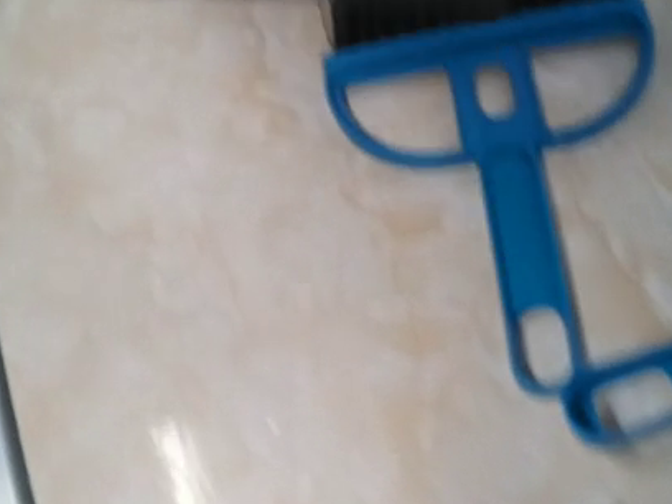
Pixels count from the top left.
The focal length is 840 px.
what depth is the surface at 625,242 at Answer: 9 in.
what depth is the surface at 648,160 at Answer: 10 in.
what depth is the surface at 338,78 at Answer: 11 in.
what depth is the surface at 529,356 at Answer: 9 in.
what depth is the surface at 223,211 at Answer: 11 in.
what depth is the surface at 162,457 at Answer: 9 in.
